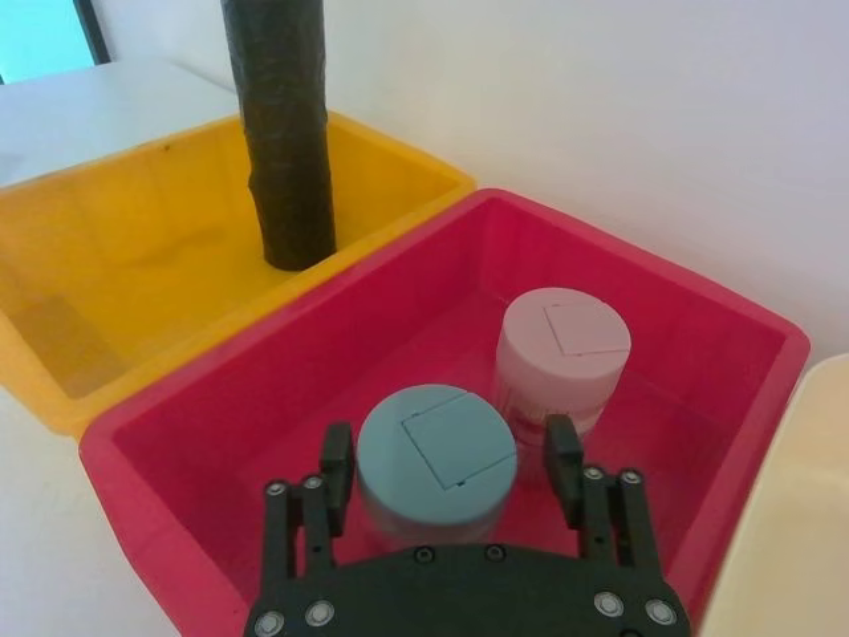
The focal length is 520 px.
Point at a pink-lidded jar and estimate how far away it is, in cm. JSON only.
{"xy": [560, 349], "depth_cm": 19.0}
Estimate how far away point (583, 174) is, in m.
0.324
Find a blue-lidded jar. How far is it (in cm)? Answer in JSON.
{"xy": [437, 458], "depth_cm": 15.3}
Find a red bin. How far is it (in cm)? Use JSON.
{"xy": [717, 400], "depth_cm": 25.1}
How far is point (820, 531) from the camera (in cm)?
22.4
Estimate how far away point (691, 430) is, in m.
0.256
